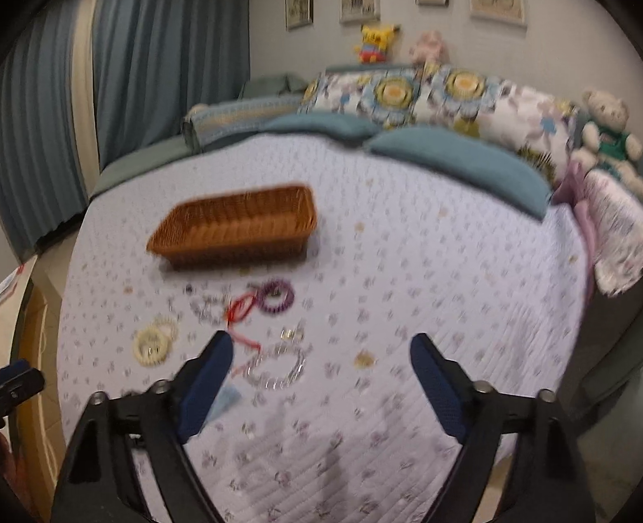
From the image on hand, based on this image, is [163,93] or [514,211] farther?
[163,93]

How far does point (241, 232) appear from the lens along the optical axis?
0.46 meters

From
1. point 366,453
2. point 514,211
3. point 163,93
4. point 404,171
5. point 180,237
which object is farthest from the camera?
point 163,93

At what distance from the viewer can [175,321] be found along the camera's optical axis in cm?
29.4

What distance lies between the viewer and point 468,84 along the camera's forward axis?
64.8 cm

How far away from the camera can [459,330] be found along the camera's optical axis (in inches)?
10.60

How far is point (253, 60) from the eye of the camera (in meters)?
1.85

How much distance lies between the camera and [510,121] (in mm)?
564

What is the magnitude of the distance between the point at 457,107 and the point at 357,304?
852 mm

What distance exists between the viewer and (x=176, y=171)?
2.825 ft

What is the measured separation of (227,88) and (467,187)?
241.2 cm

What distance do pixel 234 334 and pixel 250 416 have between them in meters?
0.11

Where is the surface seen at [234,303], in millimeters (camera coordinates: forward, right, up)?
(329, -118, -57)

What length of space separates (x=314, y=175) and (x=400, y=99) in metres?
0.58

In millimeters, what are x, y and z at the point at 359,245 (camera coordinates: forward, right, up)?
(420, 63, 26)

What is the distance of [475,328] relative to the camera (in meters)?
0.27

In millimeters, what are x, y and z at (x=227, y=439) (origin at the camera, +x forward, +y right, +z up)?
(176, -86, -161)

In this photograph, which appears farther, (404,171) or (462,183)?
(404,171)

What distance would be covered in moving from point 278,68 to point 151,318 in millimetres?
2233

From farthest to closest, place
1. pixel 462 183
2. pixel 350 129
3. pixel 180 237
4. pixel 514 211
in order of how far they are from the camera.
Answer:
pixel 350 129 → pixel 462 183 → pixel 514 211 → pixel 180 237

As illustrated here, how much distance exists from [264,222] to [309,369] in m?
0.32

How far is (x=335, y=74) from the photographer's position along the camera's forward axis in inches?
44.54

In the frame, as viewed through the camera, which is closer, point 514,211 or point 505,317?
point 505,317
